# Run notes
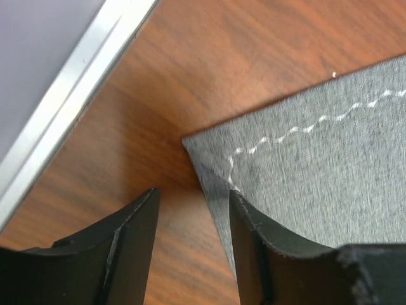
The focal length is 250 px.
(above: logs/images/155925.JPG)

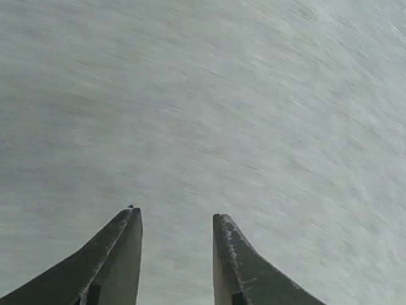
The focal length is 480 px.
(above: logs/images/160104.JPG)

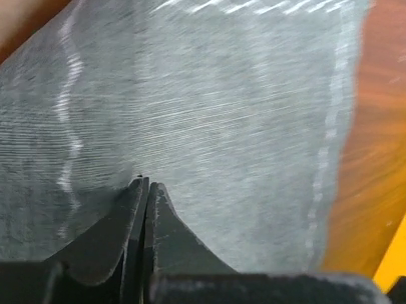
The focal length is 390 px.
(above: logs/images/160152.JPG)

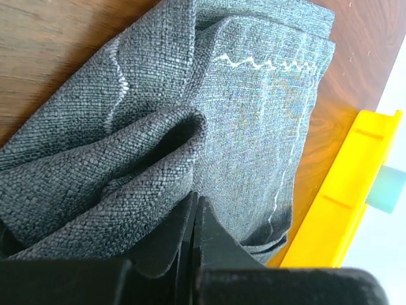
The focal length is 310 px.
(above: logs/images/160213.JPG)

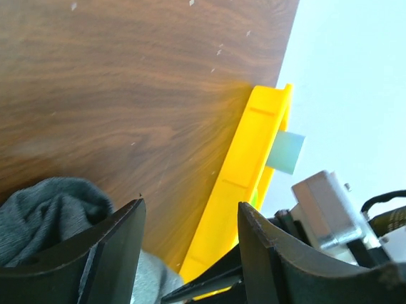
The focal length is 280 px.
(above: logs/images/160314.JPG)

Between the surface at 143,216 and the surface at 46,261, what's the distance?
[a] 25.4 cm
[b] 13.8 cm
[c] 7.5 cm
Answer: [c] 7.5 cm
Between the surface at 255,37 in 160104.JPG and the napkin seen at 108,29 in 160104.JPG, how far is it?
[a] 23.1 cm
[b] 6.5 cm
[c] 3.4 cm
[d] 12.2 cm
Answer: [b] 6.5 cm
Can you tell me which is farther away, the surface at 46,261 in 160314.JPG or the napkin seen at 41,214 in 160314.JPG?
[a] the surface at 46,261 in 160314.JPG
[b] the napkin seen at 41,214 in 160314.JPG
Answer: [b] the napkin seen at 41,214 in 160314.JPG
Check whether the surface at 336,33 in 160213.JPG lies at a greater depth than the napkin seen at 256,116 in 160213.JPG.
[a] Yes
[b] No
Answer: [a] Yes
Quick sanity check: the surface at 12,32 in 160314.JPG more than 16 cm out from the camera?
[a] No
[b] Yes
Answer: [a] No
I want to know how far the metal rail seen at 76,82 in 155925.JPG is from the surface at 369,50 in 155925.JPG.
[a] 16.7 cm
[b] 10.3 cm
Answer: [a] 16.7 cm
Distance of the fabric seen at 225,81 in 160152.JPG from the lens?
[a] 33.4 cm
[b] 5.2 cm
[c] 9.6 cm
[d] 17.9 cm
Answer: [d] 17.9 cm
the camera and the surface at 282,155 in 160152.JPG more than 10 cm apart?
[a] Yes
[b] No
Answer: [a] Yes
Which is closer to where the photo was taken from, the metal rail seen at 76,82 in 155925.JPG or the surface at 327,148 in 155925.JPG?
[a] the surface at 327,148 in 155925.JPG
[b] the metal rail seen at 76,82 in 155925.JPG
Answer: [b] the metal rail seen at 76,82 in 155925.JPG
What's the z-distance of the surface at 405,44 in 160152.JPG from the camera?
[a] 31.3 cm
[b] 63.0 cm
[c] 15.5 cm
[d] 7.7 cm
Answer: [a] 31.3 cm
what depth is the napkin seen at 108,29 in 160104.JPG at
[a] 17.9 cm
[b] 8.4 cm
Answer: [a] 17.9 cm
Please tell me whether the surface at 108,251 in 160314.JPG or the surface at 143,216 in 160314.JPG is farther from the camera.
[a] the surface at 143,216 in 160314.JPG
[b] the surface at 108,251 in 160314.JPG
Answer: [a] the surface at 143,216 in 160314.JPG
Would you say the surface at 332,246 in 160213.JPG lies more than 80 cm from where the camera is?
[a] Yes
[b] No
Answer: [b] No
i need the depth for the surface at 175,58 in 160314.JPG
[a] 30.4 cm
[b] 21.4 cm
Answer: [b] 21.4 cm
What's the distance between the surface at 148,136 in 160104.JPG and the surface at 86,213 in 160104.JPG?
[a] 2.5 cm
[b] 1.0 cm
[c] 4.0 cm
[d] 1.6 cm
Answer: [c] 4.0 cm
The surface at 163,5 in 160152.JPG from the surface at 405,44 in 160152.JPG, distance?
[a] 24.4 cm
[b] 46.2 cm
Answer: [a] 24.4 cm
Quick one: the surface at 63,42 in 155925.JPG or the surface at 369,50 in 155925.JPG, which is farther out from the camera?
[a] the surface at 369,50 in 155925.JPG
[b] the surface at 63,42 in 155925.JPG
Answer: [a] the surface at 369,50 in 155925.JPG
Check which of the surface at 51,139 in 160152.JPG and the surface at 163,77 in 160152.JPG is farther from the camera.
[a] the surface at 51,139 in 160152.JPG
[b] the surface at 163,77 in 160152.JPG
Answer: [b] the surface at 163,77 in 160152.JPG
